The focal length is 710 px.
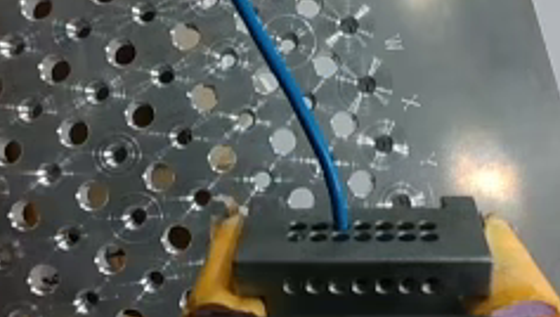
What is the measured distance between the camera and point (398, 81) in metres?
0.226

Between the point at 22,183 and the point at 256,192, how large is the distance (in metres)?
0.069

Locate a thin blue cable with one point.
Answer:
[258,29]

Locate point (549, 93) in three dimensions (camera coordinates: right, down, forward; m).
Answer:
(0.089, -0.021, 0.227)

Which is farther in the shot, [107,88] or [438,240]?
[107,88]

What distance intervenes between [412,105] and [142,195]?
0.291 feet

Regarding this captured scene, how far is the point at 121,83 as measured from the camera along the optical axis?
224mm

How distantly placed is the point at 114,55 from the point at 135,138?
0.027 m

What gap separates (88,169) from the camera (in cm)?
22.3

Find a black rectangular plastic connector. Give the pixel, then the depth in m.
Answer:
(362, 259), 0.100 m

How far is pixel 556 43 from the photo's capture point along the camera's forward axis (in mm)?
231

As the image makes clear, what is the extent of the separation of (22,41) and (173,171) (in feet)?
0.195

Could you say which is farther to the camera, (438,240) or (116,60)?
(116,60)

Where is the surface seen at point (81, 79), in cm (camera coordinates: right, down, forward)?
(-6.0, -2.4, 22.4)

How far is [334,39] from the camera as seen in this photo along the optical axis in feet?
0.741

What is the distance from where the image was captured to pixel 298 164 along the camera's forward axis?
0.225m

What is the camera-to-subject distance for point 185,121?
224mm

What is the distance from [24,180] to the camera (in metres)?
0.222
